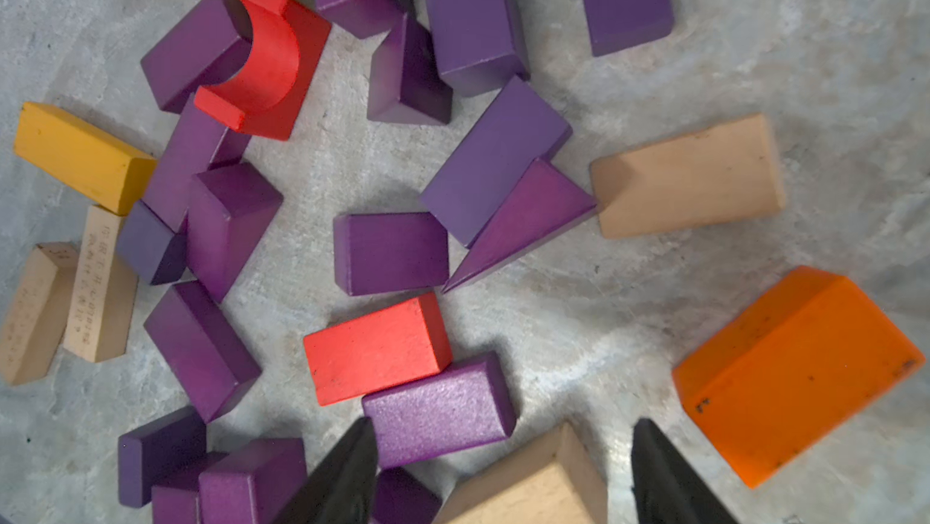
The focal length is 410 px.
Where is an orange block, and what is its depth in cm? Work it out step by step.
Location: (807, 357)
Edges: (709, 439), (874, 304)
Size in the image = sqrt((874 - 709)^2 + (439 - 304)^2) = 213 px
Actual size ≈ 6.2 cm
Depth = focal length * actual size / size in the image = 410 * 6.2 / 213 = 11.9 cm
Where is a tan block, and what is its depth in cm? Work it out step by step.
Location: (698, 179)
Edges: (679, 136), (695, 227)
Size in the image = sqrt((695 - 679)^2 + (227 - 136)^2) = 92 px
Actual size ≈ 3.0 cm
Depth = focal length * actual size / size in the image = 410 * 3.0 / 92 = 13.4 cm
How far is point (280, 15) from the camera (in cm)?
17.5
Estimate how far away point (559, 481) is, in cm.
14.2
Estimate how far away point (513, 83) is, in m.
0.147
